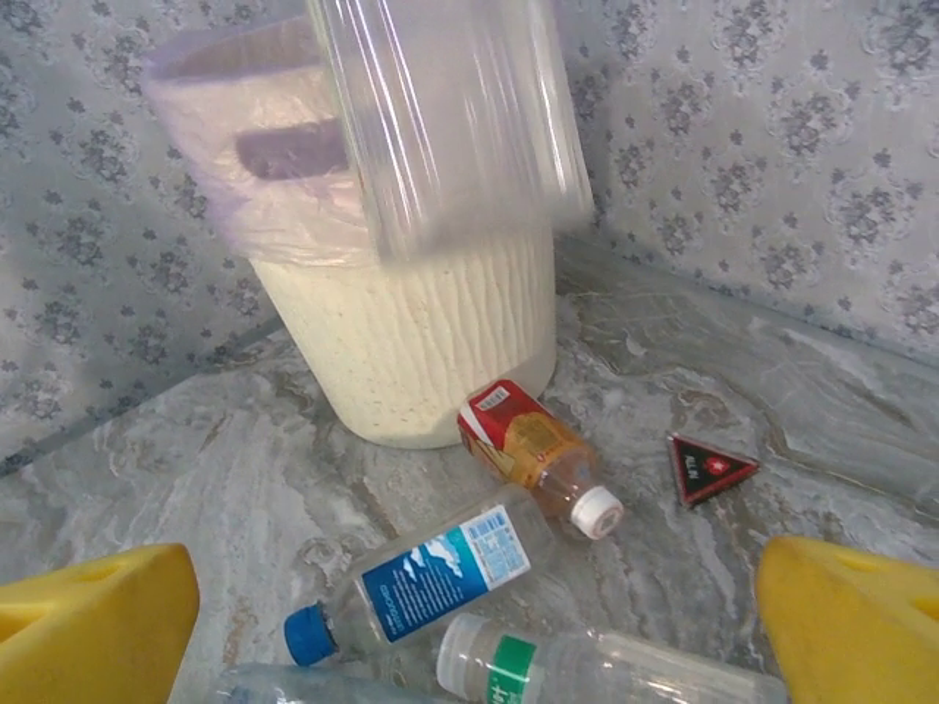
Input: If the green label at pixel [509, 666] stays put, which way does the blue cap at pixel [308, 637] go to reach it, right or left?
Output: right
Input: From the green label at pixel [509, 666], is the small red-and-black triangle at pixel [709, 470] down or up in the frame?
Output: up
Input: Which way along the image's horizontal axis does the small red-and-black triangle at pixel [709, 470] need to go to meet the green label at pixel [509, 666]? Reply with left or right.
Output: left
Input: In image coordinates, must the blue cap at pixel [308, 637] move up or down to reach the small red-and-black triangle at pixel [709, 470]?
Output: up
